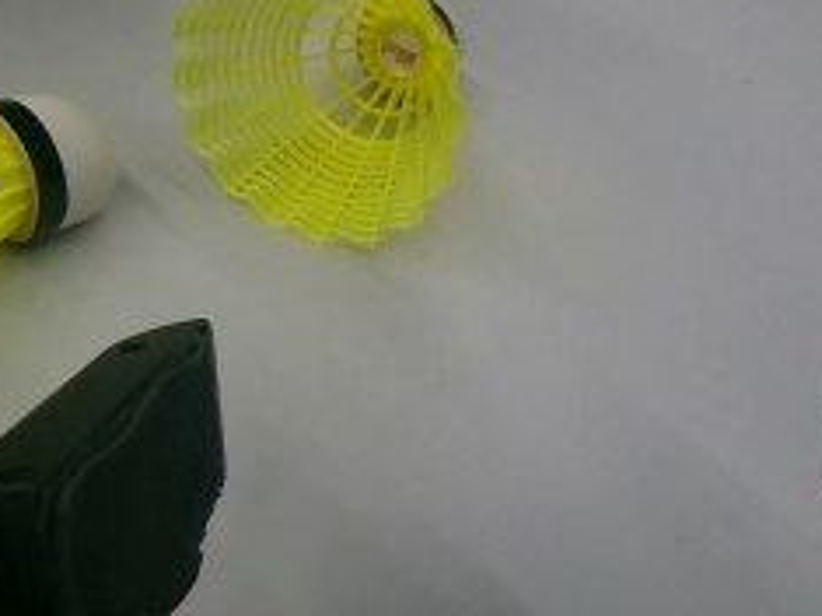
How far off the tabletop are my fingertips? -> The drop is 3.8 centimetres.
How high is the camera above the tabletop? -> It's 12.4 centimetres up.
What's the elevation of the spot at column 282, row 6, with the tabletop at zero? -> Its height is 3.3 centimetres.
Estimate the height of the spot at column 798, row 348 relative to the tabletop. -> Its height is 0.0 centimetres.
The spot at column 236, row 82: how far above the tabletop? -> It's 1.9 centimetres up.
